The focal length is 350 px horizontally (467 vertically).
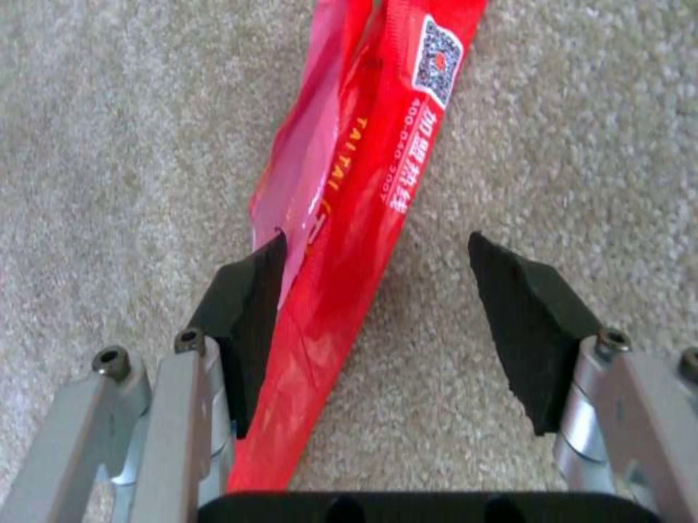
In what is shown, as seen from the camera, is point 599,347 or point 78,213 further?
point 78,213

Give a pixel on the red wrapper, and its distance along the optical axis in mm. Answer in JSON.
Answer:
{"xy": [349, 203], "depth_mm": 133}

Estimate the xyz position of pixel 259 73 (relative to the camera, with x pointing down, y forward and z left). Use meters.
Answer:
(-0.072, 0.183, 0.047)

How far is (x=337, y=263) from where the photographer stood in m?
0.136

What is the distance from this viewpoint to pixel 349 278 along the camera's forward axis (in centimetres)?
13.7

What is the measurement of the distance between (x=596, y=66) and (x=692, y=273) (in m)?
0.063

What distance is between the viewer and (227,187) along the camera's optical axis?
0.609 feet

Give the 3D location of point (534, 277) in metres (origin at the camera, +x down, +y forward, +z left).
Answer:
(0.004, 0.095, -0.050)

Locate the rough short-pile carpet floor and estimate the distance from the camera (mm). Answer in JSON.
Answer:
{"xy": [582, 131], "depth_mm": 129}

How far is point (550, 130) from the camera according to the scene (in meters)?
0.133

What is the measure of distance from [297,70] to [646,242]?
0.509 ft

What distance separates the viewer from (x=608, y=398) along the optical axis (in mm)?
70

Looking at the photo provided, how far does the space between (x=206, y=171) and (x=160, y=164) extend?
35 mm

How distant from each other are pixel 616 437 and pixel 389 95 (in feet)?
0.343

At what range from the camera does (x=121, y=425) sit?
0.074 m

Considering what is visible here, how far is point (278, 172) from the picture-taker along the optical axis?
147mm

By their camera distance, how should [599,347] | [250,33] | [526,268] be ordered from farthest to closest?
[250,33] → [526,268] → [599,347]

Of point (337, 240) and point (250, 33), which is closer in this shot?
point (337, 240)

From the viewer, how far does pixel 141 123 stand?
8.32 inches
